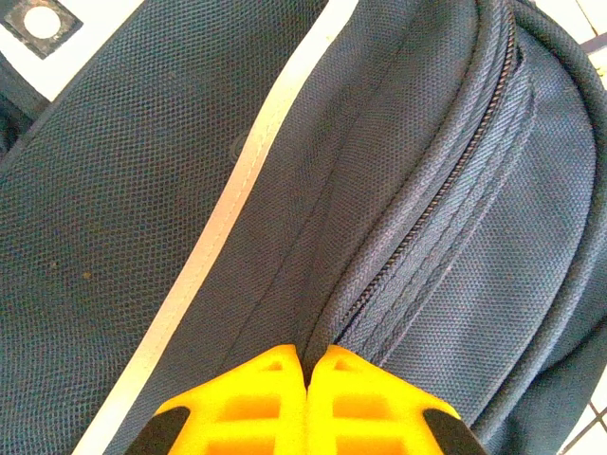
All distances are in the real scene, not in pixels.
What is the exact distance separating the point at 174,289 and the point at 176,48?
0.091 meters

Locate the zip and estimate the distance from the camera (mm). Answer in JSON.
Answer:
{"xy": [446, 190], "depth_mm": 91}

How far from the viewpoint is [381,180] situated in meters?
0.090

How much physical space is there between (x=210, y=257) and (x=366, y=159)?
66mm

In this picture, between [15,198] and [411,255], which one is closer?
[411,255]

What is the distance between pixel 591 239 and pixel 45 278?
179 millimetres

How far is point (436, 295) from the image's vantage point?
10.6cm

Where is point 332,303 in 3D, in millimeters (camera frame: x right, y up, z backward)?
(7, -17, -87)

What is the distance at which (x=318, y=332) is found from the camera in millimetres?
87

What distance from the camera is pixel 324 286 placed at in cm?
9.1

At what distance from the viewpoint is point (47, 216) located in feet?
0.447

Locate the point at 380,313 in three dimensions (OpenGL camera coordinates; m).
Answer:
(0.020, -0.021, -0.093)

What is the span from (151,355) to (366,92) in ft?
0.372

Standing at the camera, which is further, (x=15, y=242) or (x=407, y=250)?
(x=15, y=242)

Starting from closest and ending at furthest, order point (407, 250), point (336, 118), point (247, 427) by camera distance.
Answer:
point (247, 427) < point (407, 250) < point (336, 118)

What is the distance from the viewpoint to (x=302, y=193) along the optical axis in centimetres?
11.7

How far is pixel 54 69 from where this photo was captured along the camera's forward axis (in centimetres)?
17.1

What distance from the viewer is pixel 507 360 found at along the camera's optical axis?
0.105 meters
